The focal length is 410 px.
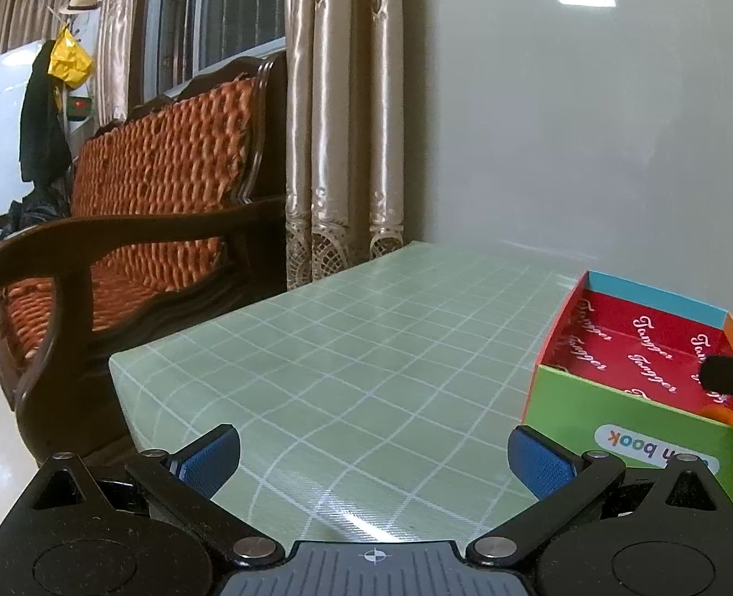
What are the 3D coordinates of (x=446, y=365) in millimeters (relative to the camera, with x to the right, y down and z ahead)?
(61, 51, 309)

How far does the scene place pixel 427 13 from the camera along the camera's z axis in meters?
0.621

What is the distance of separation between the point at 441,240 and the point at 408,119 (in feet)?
0.771

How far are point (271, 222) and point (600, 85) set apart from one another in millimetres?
623

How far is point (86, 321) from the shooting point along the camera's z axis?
0.516 metres

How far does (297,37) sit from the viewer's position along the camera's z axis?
60.5 cm

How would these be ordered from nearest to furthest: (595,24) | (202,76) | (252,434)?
(252,434)
(595,24)
(202,76)

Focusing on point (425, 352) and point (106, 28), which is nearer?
point (425, 352)

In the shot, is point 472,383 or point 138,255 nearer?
point 472,383

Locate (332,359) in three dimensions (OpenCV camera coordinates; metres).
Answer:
(-0.026, 0.047, 0.314)

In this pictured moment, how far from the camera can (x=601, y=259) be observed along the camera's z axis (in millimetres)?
564

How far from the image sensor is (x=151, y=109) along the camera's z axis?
43.02 inches

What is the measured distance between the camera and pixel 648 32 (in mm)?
410

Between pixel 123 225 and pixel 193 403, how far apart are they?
0.394 meters

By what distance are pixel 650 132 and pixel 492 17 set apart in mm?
318

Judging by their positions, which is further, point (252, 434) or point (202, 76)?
point (202, 76)

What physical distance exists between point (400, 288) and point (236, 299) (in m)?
0.420

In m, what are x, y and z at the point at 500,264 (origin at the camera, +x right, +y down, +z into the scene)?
(0.196, -0.050, 0.584)

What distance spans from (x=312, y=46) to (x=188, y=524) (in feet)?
2.378

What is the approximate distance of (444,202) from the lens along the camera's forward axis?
715mm

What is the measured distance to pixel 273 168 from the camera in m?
0.766

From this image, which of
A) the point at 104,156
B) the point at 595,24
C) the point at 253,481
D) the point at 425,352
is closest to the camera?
the point at 253,481

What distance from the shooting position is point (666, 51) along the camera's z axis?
0.404m
